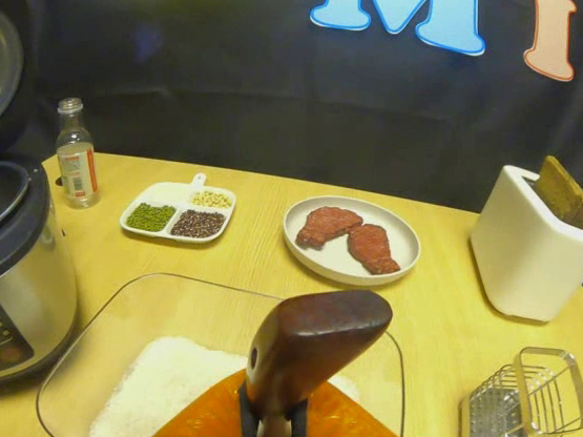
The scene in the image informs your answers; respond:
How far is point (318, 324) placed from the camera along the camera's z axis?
0.07 metres

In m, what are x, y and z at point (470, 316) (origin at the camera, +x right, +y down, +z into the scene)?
(0.230, 0.139, 0.372)

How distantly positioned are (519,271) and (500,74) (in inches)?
20.79

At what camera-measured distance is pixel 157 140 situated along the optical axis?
70.3cm

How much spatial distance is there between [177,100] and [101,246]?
1.356ft

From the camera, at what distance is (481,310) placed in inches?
15.07

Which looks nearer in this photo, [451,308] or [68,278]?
[68,278]

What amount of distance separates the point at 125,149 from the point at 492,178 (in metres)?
0.88

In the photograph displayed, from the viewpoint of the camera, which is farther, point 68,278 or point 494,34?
point 494,34

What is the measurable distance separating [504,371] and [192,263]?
1.242 feet

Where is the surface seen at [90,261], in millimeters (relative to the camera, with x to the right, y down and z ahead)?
(-261, 61, 382)

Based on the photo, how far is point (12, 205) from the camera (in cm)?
19.0

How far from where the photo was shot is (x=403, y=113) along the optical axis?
0.65 metres

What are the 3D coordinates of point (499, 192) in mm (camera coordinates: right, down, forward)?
(324, -48, 453)

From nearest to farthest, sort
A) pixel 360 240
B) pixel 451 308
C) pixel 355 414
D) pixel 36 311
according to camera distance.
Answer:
pixel 355 414 → pixel 36 311 → pixel 451 308 → pixel 360 240

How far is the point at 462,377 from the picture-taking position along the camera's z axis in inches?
11.33

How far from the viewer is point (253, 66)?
62.0cm

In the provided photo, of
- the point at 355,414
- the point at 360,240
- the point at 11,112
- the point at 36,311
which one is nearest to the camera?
the point at 355,414

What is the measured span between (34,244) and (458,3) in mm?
833

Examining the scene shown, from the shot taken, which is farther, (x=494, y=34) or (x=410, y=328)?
(x=494, y=34)

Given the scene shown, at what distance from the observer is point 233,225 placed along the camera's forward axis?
1.647 feet

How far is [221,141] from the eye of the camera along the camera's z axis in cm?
70.2

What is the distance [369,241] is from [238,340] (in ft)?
0.83
